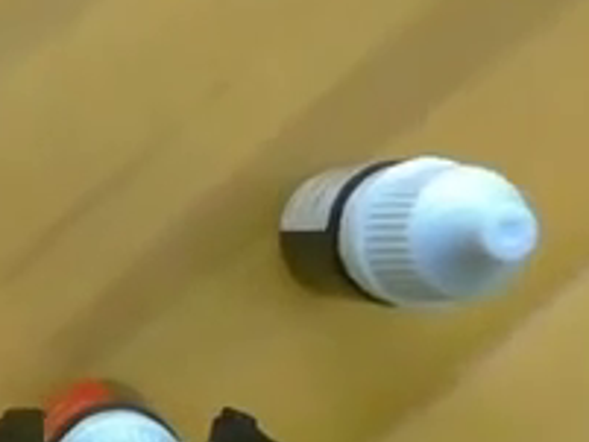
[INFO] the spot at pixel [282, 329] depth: 148 mm
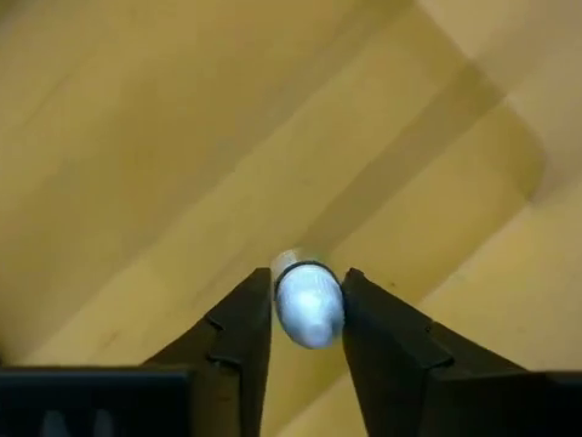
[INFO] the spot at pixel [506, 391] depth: 43 mm
